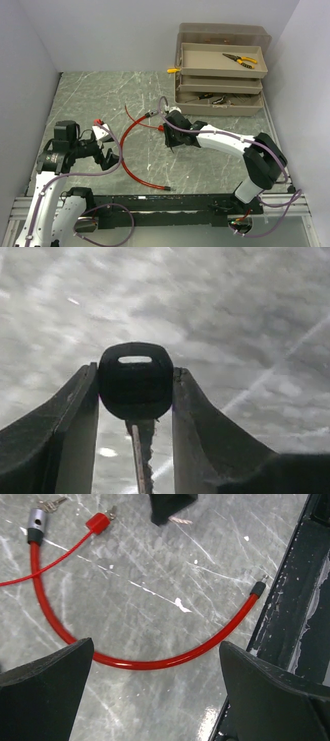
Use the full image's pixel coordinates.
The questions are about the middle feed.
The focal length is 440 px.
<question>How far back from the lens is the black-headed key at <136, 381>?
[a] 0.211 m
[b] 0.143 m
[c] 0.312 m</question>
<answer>[b]</answer>
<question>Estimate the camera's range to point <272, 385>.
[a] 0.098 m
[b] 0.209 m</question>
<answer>[b]</answer>
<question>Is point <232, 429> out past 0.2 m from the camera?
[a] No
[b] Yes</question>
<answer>[a]</answer>
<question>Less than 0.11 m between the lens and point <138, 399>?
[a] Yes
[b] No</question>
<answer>[b]</answer>
